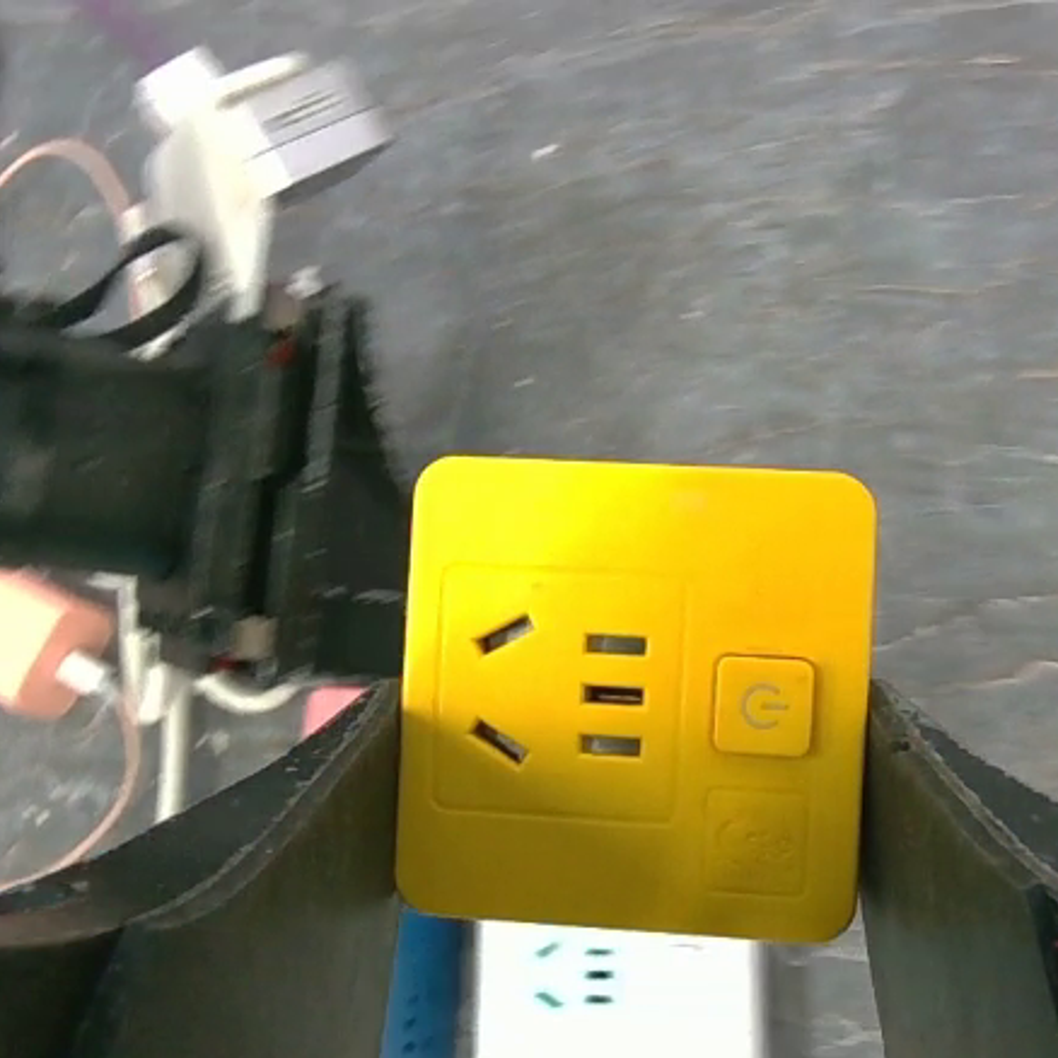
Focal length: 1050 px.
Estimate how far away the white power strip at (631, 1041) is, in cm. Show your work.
Actual size ≈ 7.9 cm
Endpoints: (477, 1041), (764, 1041)
Size in the image = 764 - 477 = 287 px
Distance from the camera = focal length * actual size / size in the image = 1050 * 7.9 / 287 = 28.9 cm
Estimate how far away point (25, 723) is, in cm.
37.9
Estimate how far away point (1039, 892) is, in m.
0.077
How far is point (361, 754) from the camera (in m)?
0.115
